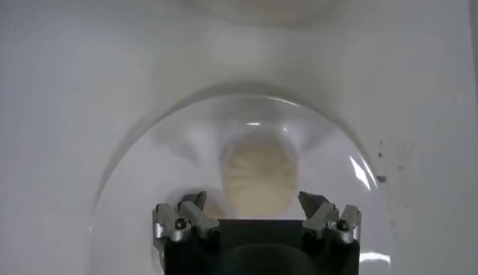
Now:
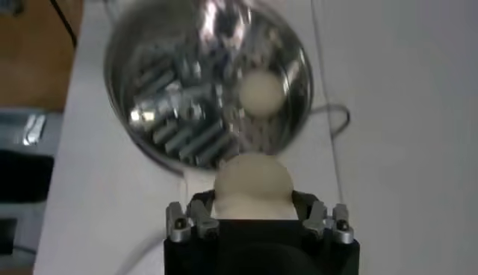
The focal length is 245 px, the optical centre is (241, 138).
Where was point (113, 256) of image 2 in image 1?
[101, 112]
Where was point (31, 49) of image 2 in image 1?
out of view
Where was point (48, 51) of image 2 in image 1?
out of view
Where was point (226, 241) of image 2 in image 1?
on the gripper
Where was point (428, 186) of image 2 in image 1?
out of view
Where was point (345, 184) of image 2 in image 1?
out of view
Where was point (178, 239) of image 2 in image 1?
on the gripper
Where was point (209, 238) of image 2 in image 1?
on the gripper
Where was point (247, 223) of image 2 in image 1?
on the gripper
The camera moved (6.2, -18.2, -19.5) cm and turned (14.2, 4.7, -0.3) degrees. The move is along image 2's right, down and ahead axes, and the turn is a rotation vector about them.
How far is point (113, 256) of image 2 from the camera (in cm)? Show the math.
In image 1: (101, 112)
Lens distortion: small
Without the rotation = (101, 112) rotated by (-14.2, -4.7, 0.3) degrees = (72, 172)
Disparity in y = 172 - 256 = -84 px
Pixels from centre = 172 - 138 = 34 px
Depth = (focal length × move down - pixels from centre × move ahead) / disparity = (245 × (-18.2) - 34 × (-19.5)) / (-84) = (-4459 - (-663)) / (-84) = -3796 / (-84) = 45.2 cm
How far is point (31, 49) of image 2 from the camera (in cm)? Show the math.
In image 1: out of view, so can't triangulate
Depth ≈ 121.8 cm
